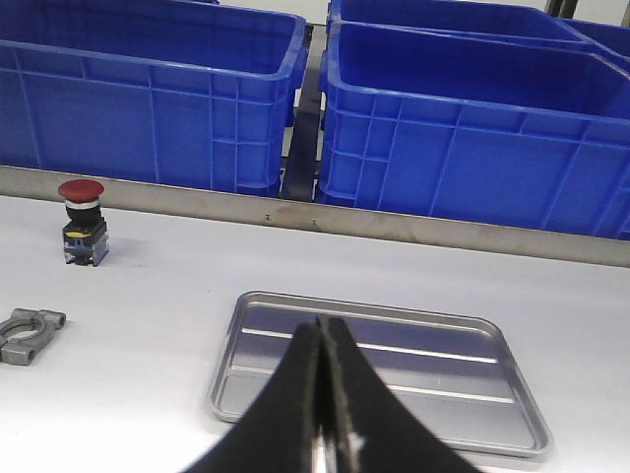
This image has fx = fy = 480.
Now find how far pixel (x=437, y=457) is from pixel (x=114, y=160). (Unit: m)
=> Roughly 0.579 meters.
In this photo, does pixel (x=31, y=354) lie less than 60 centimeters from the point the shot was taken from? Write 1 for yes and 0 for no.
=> 1
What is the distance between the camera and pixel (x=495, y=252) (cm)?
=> Roughly 59.3 centimeters.
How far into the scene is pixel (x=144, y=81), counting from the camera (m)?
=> Roughly 0.514 meters.
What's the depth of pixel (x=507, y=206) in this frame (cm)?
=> Roughly 57.7 centimeters.
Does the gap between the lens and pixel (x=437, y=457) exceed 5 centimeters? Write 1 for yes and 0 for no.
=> 1
